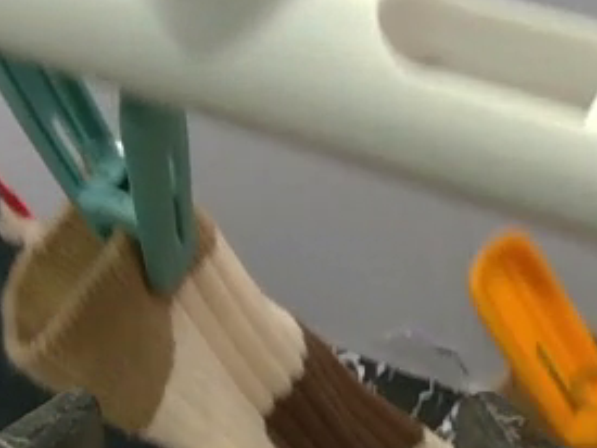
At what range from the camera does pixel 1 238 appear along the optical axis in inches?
8.18

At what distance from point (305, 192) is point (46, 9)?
0.56 m

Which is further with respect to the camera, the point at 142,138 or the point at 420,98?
the point at 142,138

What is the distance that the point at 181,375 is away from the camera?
0.20 m

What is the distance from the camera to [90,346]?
0.591ft

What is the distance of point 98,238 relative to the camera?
0.593 feet

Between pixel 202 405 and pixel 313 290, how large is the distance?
21.79 inches

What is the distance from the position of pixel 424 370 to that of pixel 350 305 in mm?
76

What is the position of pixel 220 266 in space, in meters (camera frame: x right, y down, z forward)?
(-0.016, 0.009, 0.197)

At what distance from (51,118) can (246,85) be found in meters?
0.06

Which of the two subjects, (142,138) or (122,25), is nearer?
(122,25)

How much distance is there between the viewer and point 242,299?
0.661 ft

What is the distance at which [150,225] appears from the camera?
17.4 centimetres

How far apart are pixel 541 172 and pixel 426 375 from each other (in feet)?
2.05

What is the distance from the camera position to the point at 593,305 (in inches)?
21.99

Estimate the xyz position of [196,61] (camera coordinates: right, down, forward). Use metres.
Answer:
(-0.012, -0.020, 0.117)

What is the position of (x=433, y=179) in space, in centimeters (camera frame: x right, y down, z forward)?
(1.6, -0.5, 11.0)

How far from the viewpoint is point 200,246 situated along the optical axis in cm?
19.2

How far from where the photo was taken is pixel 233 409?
0.668ft
